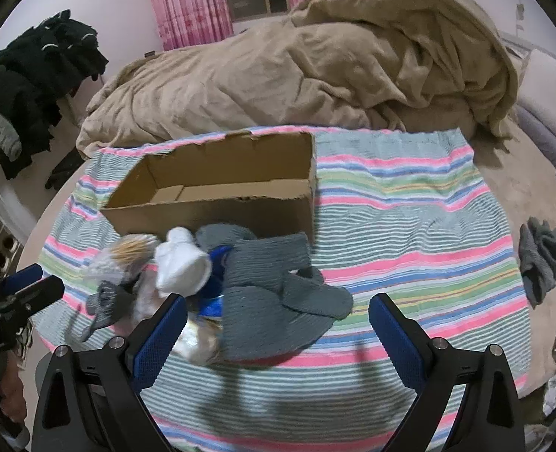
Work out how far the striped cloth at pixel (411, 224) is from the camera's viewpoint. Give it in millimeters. 226
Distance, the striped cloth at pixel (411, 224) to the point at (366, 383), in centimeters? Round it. 17
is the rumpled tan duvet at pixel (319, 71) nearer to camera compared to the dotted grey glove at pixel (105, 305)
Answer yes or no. no
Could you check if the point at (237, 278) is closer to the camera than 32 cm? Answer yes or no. yes
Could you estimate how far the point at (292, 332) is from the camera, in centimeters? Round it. 16
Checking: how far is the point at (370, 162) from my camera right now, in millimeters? 311
